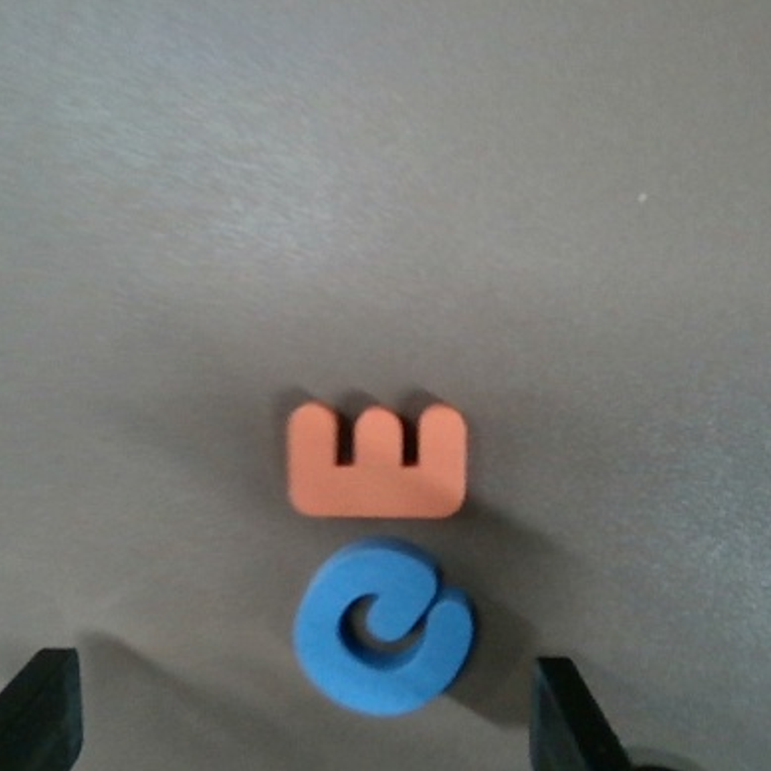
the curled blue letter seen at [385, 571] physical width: 33 millimetres
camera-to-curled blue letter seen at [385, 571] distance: 144 millimetres
